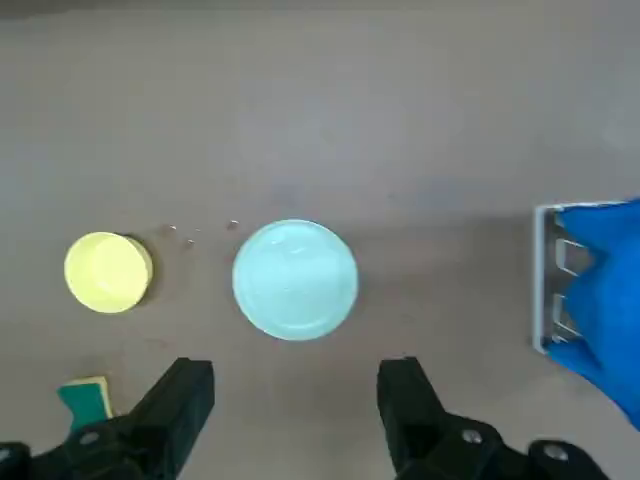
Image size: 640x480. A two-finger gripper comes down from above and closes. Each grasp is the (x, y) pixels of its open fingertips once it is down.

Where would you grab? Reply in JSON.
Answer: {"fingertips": [[329, 291], [359, 302]]}

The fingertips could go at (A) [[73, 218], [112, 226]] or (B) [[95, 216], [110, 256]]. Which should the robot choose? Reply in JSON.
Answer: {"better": "B", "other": "slips"}

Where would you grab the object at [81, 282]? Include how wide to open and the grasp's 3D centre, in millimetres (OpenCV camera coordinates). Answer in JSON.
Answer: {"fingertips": [[64, 252], [104, 268]], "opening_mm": 64, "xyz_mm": [-356, 24, 574]}

